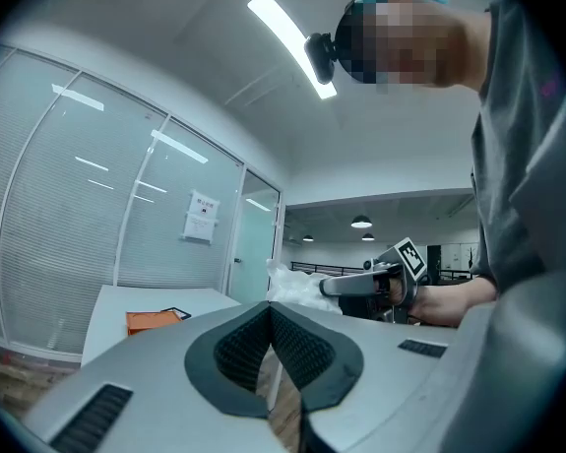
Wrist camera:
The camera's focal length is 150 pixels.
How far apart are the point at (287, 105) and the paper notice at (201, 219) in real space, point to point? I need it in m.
2.29 meters
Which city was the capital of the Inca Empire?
Cusco was the capital of the Inca Empire.
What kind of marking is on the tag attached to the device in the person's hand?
It is a square black-and-white pattern that looks like a fiducial marker.
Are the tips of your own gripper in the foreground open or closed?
The tips of my gripper look closed, meeting each other at the far end.
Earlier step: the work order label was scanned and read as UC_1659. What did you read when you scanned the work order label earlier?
The work order label read UC_1659.
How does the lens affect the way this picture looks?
It gives a wide fisheye view, with straight lines bent and the corners darkened.
